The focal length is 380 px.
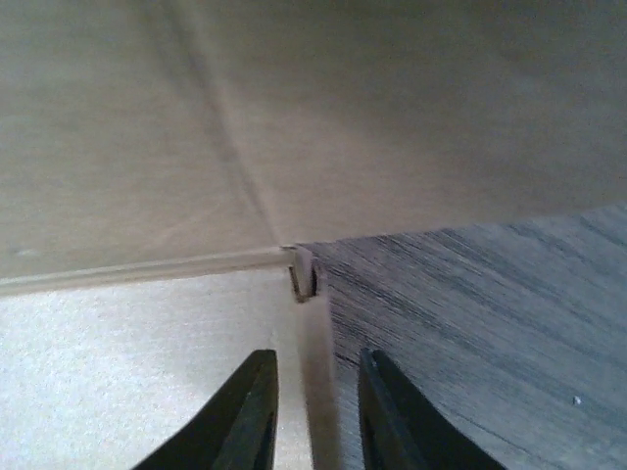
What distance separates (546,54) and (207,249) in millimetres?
112

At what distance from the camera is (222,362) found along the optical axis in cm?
11.7

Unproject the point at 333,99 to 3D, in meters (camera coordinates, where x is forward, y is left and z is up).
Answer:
(0.110, -0.006, 0.039)

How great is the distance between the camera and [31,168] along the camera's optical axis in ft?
0.370

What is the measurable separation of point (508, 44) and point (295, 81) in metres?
0.061

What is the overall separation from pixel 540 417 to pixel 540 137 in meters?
0.085

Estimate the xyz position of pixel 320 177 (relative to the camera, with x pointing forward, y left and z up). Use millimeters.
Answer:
(112, -3, 17)

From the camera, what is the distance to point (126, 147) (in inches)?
4.42

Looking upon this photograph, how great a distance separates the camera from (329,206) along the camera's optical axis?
0.369ft

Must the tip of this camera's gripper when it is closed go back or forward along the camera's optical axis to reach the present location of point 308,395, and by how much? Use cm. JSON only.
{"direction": "forward", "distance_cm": 2.0}

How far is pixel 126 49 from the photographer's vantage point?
11.1 centimetres

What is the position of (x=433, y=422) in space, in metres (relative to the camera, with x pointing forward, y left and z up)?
(0.060, -0.019, -0.030)

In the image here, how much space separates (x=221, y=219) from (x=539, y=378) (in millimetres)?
108

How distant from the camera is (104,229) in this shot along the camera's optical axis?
0.114 metres

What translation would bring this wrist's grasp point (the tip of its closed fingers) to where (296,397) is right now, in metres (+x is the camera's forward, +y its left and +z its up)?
(0.020, 0.006, -0.015)

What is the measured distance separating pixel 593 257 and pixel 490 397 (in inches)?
2.08

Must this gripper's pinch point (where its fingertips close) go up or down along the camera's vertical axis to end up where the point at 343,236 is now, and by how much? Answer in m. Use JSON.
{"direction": "up", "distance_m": 0.034}

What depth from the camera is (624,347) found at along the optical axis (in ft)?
0.380

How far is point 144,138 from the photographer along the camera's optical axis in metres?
0.112

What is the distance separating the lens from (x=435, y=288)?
0.379ft

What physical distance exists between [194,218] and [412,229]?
65 millimetres

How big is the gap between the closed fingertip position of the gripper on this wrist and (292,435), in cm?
3.6
